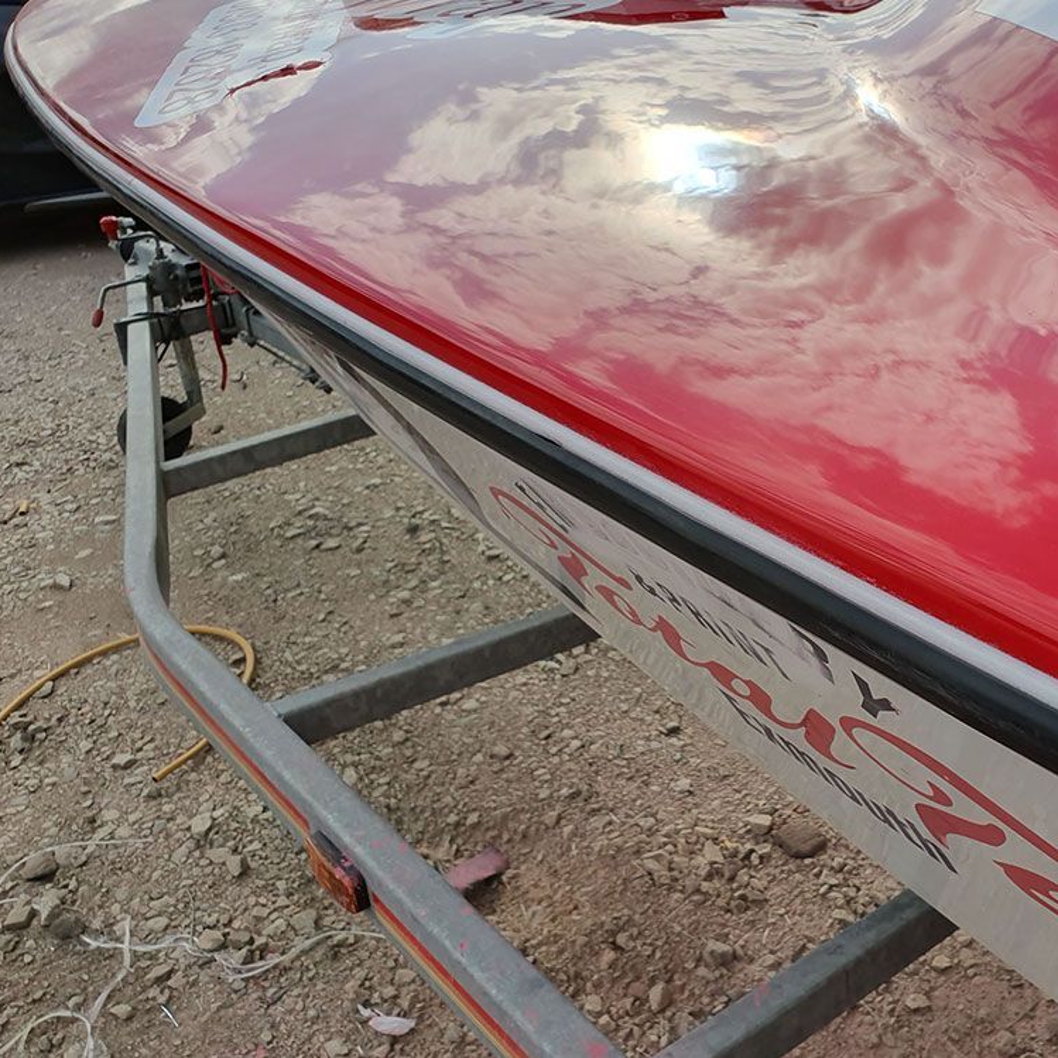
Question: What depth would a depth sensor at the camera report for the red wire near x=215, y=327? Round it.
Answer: 437 cm

